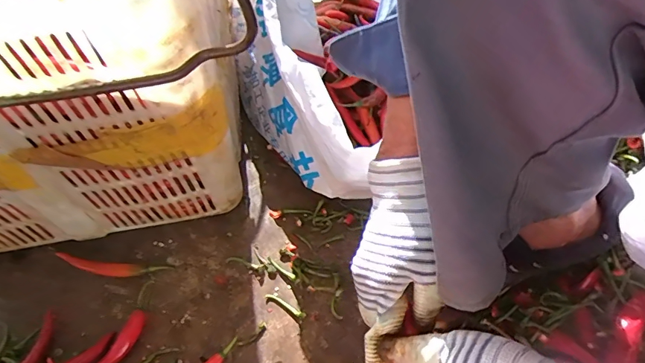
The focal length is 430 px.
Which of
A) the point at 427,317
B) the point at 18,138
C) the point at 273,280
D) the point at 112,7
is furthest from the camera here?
the point at 273,280

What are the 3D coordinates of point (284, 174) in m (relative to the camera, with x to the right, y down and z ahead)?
(-0.054, -0.010, 0.615)

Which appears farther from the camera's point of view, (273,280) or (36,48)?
(273,280)

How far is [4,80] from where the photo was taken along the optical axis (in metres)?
0.34

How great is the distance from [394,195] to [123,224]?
1.184 ft

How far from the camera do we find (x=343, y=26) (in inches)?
25.61

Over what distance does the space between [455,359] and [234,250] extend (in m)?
0.32

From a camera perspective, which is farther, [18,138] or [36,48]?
[18,138]

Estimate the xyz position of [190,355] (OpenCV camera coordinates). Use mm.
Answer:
(-143, 188, 464)

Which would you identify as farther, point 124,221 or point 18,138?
point 124,221

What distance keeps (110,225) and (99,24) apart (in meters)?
0.30

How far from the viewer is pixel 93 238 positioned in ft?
1.81

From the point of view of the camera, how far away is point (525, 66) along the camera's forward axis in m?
0.20

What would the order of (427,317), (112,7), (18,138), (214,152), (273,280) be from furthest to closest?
(273,280), (214,152), (18,138), (427,317), (112,7)

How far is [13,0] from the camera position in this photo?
0.27 m

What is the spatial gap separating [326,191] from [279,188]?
9.4 cm

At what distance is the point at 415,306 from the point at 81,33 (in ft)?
1.08

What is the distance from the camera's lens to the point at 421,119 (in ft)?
0.73

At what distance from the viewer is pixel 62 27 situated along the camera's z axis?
0.996ft

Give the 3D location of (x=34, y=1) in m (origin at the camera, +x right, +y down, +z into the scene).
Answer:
(-0.182, -0.114, 0.271)

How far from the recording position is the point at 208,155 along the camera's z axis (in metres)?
0.46

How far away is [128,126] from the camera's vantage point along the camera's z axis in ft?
1.29

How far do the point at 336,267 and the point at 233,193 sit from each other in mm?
156
